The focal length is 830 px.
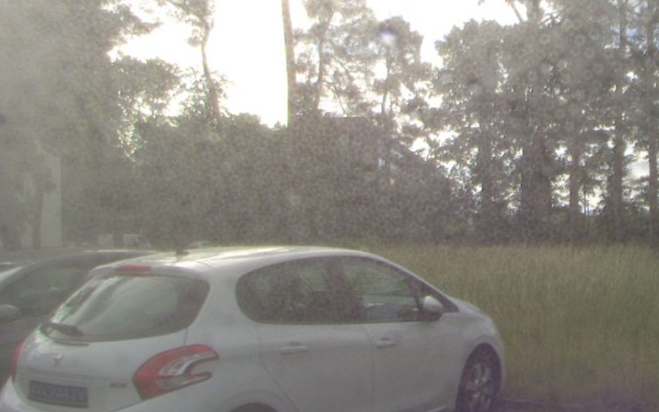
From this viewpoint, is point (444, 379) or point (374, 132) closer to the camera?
point (444, 379)

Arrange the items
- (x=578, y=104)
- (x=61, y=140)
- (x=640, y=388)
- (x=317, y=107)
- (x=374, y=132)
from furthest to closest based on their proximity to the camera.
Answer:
1. (x=374, y=132)
2. (x=317, y=107)
3. (x=578, y=104)
4. (x=61, y=140)
5. (x=640, y=388)

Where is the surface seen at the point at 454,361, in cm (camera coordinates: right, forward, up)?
(95, 623, -115)

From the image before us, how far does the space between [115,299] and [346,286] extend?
4.67 ft

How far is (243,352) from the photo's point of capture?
4687mm

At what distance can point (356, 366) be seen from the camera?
534 cm

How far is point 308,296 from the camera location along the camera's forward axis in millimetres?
5206

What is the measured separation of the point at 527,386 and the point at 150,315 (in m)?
3.73

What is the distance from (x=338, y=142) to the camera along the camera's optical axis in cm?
6611

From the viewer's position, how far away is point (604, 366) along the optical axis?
730 cm

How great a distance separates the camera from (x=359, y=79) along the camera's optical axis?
62.5m

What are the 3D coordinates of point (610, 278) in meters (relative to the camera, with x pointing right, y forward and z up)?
(4.03, 11.42, -1.00)

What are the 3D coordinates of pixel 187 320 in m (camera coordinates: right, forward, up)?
(-0.74, 4.61, -0.59)

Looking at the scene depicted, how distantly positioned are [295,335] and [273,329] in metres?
0.16

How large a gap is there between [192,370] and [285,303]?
0.81 metres

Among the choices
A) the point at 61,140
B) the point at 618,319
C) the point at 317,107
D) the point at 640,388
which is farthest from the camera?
the point at 317,107

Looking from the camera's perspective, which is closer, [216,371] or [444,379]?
[216,371]

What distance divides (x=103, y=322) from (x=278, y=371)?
97cm

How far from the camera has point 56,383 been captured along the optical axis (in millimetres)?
4890

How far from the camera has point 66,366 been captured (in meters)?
4.71

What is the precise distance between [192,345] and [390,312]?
170 cm

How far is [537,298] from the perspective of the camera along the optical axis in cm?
1098
